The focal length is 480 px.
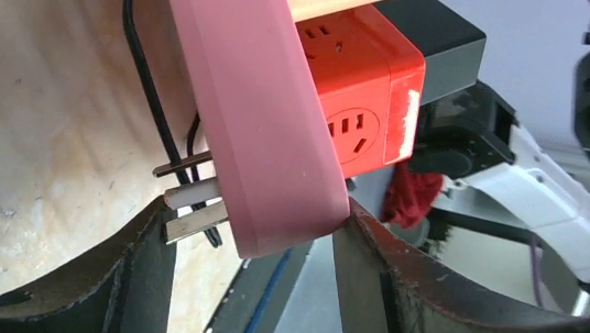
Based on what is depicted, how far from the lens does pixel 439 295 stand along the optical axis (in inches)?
3.09

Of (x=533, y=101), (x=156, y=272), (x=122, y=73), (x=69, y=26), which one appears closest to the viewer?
(x=156, y=272)

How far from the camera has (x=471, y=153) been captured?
17.33 inches

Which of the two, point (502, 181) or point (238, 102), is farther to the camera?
point (502, 181)

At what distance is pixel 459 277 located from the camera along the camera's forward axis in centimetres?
9.1

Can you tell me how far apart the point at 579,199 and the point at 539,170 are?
0.187 ft

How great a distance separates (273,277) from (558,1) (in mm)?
541

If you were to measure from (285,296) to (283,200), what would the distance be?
33.7cm

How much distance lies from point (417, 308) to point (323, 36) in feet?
0.388

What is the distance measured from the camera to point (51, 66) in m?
0.140

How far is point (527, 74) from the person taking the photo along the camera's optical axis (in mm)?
728

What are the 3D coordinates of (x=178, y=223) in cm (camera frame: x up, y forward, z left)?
(-1.6, 13.3, 3.3)

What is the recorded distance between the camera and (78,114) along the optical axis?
0.156m

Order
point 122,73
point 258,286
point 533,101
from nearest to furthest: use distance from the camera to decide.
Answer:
point 122,73 < point 258,286 < point 533,101

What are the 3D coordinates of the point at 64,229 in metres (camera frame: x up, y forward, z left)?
(-0.022, 0.163, 0.082)

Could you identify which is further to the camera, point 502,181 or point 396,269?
point 502,181

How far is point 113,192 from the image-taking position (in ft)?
0.602

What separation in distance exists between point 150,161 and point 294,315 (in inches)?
12.87

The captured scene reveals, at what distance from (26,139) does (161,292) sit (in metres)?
0.067

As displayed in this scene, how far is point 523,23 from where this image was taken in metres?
0.686

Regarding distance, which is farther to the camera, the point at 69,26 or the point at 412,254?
the point at 69,26

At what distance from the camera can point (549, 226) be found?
19.19 inches

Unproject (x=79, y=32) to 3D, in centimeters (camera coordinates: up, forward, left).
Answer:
(4.4, 14.8, 7.0)
